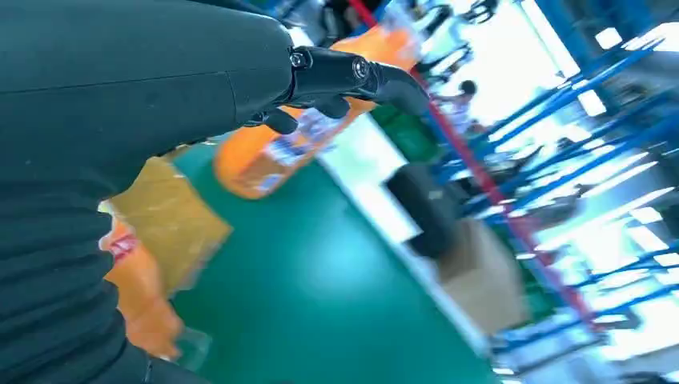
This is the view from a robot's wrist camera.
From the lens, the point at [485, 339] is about 90.5 cm away.
